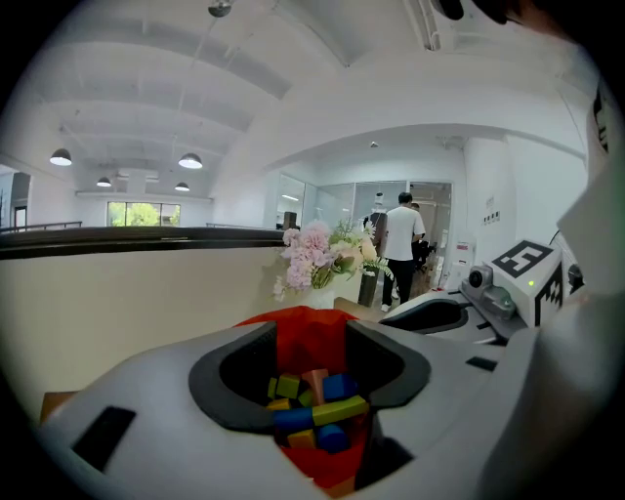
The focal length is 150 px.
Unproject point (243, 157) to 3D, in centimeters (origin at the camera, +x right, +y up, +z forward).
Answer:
(-172.0, 224.3, 304.7)

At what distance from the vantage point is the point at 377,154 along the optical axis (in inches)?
115.96

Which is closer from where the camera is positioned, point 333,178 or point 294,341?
point 294,341

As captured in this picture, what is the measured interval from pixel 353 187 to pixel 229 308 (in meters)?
3.890

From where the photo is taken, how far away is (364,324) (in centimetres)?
9.7

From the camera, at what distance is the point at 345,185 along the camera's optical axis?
3.686 meters

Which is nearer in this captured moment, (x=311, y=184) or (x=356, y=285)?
(x=356, y=285)

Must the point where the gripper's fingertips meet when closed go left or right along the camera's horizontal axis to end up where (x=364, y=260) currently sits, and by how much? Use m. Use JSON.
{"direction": "right", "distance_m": 0.100}

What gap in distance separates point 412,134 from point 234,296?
1983mm

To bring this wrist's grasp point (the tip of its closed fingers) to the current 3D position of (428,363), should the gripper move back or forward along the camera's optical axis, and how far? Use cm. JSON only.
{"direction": "back", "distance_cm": 6.7}

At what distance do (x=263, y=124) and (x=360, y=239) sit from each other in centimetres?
363.0

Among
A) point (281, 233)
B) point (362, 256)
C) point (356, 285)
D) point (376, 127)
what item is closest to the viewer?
point (362, 256)

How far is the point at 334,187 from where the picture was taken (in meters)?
3.883

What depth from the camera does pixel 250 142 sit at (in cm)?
281.9

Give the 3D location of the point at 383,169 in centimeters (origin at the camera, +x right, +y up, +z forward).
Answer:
(158.4, 185.2, 297.1)

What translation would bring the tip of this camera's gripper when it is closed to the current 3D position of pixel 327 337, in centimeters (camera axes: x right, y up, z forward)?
(1.0, -6.5, 7.1)

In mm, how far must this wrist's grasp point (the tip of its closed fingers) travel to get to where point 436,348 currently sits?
78

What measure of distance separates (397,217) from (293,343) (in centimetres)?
217.5

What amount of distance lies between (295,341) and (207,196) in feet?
19.360

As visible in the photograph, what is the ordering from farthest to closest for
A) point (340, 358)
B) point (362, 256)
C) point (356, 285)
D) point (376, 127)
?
point (376, 127), point (356, 285), point (362, 256), point (340, 358)

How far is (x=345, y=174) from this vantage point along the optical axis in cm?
356.4

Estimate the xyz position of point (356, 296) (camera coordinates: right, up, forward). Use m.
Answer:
(0.265, -0.292, 0.877)

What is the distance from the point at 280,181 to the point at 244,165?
97.5 cm

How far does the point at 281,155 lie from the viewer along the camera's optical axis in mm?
2262

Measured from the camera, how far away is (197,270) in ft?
0.751

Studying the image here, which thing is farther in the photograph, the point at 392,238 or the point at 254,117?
the point at 254,117

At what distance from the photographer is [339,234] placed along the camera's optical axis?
0.304 meters
